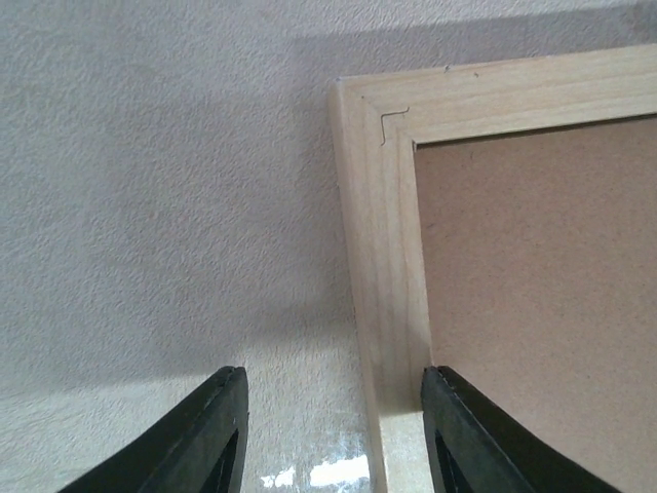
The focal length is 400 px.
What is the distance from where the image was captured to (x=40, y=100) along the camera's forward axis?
9.1 cm

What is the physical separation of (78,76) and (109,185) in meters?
0.025

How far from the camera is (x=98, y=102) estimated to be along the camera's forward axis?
3.63 inches

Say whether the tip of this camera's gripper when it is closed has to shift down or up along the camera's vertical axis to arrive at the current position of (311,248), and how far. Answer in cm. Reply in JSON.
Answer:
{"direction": "up", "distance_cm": 3.4}

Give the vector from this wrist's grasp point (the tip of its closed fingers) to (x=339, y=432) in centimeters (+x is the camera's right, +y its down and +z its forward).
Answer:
(0.1, 1.8, 1.6)

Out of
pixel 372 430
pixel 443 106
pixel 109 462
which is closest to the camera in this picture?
pixel 109 462

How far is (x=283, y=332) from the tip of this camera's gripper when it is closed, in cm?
2.0

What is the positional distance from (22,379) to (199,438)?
0.066 metres

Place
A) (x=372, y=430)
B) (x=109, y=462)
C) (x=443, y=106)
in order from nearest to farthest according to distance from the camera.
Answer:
(x=109, y=462) → (x=443, y=106) → (x=372, y=430)

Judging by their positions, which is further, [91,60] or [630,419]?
[630,419]

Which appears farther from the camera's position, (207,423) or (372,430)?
(372,430)

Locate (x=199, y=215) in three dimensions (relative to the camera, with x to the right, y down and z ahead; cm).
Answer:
(-3.2, -0.8, 9.8)

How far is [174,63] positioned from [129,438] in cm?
9.5

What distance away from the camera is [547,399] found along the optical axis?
116 mm

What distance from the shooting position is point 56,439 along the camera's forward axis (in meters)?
0.102

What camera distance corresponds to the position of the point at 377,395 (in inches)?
3.75

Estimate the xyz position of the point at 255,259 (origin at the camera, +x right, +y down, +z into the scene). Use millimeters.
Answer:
(-19, 3, 102)

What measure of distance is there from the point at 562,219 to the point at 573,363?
0.139 ft

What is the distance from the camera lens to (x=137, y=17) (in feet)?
0.297

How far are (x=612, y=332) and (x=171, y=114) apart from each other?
13.3cm

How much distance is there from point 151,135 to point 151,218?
0.020 m

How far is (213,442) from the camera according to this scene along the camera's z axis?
71mm

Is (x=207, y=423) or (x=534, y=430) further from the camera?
(x=534, y=430)

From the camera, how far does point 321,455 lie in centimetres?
11.2

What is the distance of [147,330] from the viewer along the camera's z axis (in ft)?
0.331

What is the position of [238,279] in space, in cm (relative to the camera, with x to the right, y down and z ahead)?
(-2.3, 0.8, 10.2)

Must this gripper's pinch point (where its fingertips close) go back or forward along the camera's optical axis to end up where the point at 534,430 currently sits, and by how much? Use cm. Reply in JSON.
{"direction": "forward", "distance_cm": 2.1}
